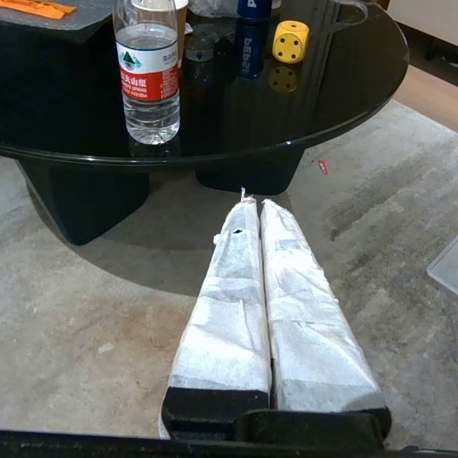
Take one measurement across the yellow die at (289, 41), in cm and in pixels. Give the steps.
Actual span ~ 5.3 cm
Edge pixels: (273, 38), (307, 45)
Span in the image = sqrt((307 - 273)**2 + (45 - 38)**2) = 35 px
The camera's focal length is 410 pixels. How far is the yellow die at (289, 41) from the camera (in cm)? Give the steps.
Depth = focal length * actual span / span in the image = 410 * 5.3 / 35 = 62.1 cm
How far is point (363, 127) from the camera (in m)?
1.32
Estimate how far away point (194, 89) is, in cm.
59.0
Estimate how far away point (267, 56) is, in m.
0.67
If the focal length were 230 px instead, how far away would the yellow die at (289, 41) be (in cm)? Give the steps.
Depth = focal length * actual span / span in the image = 230 * 5.3 / 35 = 34.8 cm
